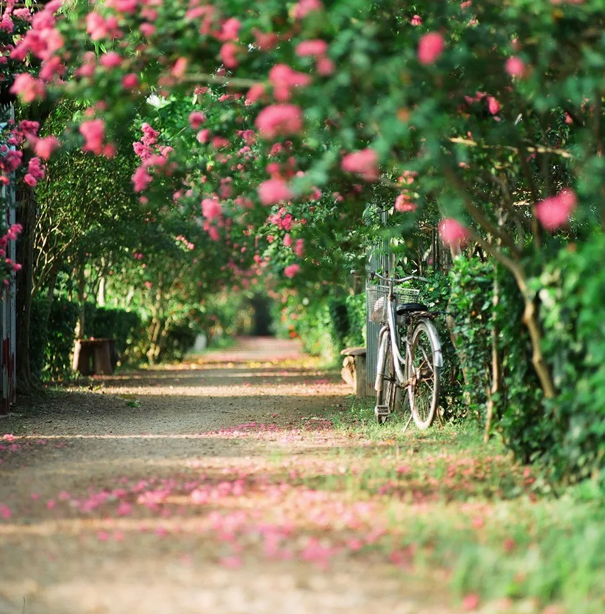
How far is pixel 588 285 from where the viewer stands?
8.23 meters

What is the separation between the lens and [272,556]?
7.62 meters

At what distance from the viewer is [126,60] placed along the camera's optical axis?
10.9 metres

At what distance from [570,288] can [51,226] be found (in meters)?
17.7

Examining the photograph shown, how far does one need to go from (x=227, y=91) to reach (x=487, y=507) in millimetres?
6027

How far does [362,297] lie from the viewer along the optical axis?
1089 inches

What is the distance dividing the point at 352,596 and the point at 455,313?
8.51 metres

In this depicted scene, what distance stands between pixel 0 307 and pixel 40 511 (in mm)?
11421

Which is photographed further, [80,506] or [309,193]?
[309,193]

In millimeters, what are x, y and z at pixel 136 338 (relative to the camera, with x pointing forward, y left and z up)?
(44719, 4154, -792)

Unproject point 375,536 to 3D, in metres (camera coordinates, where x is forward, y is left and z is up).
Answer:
(8.16, -0.33, -1.05)

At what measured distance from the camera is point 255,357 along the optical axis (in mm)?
57281

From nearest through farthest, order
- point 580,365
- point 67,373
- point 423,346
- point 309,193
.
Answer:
point 580,365 < point 309,193 < point 423,346 < point 67,373

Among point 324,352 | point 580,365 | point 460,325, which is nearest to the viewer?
point 580,365

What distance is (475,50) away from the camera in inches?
412

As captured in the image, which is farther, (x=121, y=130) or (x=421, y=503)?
(x=121, y=130)

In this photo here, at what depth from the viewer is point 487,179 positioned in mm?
12711

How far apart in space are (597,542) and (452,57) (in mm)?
2787

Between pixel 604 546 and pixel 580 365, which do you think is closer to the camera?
pixel 604 546

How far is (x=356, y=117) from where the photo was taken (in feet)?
31.6

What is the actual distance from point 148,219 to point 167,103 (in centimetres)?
355

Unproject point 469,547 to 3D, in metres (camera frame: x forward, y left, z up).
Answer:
(7.62, -0.71, -1.02)

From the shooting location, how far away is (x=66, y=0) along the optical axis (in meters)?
17.9
